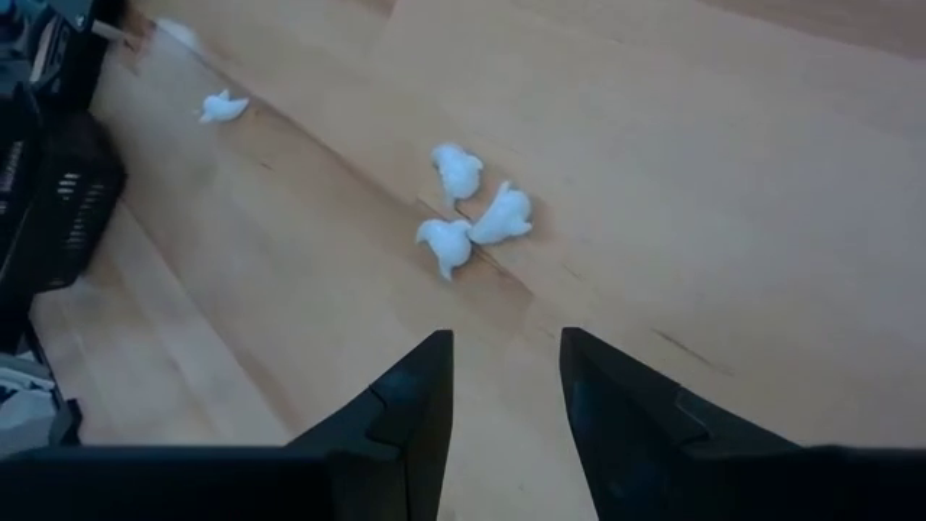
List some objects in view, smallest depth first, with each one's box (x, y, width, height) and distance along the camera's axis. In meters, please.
- white ghost figurine: [469, 181, 63, 64], 0.172 m
- white ghost figurine: [417, 220, 55, 61], 0.186 m
- white ghost figurine: [431, 143, 52, 65], 0.187 m
- white ghost figurine: [200, 90, 50, 33], 0.296 m
- black plastic crate: [0, 113, 126, 182], 0.348 m

